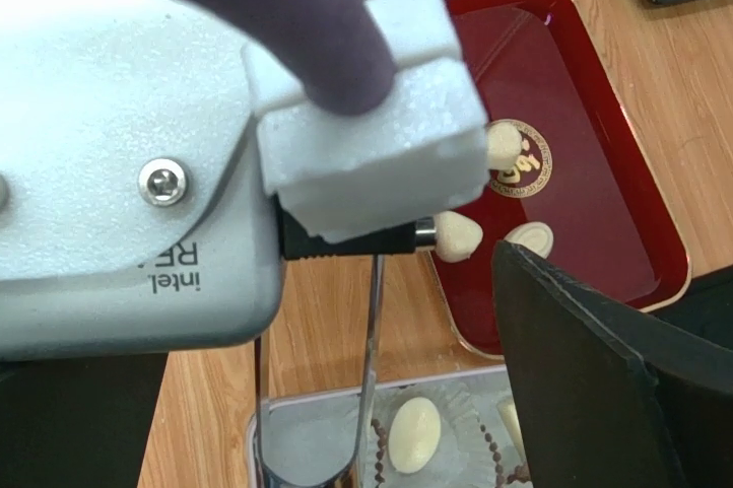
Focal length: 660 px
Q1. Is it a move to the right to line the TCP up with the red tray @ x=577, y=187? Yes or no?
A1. yes

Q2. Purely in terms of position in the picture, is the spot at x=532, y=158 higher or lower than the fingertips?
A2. higher

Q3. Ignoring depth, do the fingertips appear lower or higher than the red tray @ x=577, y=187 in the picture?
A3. lower

